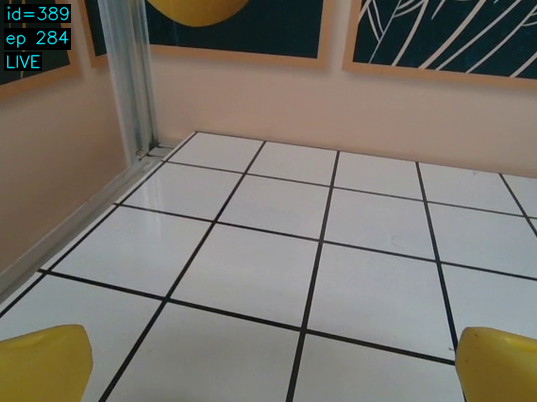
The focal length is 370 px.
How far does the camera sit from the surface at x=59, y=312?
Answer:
25.1 cm.
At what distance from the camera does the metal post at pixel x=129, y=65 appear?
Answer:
47.4 cm.
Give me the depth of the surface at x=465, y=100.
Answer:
43.4 cm.
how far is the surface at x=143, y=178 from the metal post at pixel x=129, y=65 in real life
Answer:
16.4 cm.
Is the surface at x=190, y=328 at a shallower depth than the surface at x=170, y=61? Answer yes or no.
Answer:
Yes.
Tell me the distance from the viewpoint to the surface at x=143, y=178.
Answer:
41.3 cm.
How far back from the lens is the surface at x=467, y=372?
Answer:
8.8 cm.
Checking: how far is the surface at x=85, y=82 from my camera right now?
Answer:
42.2 cm.
